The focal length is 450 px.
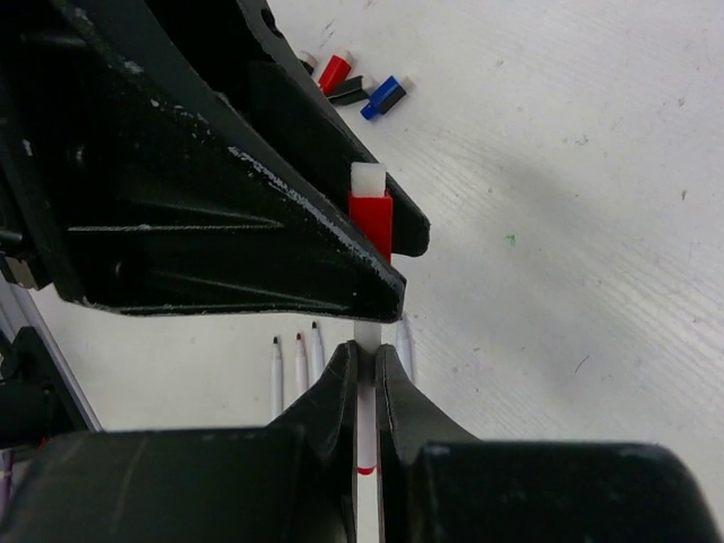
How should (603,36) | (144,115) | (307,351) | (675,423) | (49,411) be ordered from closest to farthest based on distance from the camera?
1. (144,115)
2. (675,423)
3. (603,36)
4. (307,351)
5. (49,411)

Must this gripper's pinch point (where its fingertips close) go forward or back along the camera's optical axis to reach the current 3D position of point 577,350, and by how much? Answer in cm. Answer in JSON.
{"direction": "forward", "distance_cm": 9.6}

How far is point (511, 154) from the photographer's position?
0.271 m

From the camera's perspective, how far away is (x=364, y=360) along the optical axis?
0.133m

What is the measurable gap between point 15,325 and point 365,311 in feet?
1.940

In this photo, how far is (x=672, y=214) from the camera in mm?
229

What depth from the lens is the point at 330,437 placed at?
0.074 metres

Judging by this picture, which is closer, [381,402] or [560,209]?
[381,402]

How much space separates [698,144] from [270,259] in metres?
0.236

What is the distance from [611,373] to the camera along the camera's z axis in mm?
236

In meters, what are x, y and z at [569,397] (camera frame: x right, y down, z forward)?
(0.110, 0.066, 0.244)

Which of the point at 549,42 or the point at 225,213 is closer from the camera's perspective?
the point at 225,213

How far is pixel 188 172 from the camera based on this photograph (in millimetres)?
99

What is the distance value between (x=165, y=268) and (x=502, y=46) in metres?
0.257

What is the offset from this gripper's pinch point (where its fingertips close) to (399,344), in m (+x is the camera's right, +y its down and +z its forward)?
(0.020, 0.026, 0.145)

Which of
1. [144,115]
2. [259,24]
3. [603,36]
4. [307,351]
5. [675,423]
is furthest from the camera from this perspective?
[307,351]

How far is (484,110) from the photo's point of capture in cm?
28.1

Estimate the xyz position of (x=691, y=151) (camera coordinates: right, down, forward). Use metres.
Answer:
(0.166, -0.066, 0.228)

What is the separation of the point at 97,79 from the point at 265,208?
0.139ft

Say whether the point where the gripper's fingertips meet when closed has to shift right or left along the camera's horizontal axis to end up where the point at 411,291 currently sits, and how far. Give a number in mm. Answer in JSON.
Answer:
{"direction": "right", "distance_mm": 28}

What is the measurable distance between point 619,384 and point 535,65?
7.56 inches

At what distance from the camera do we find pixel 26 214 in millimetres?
98

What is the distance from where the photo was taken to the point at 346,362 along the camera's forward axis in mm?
121

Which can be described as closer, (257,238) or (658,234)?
(257,238)

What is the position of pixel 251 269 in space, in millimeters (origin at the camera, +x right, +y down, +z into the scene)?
(-30, -2, 112)

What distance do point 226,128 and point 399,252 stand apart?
69mm

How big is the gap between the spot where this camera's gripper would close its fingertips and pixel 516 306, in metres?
0.142
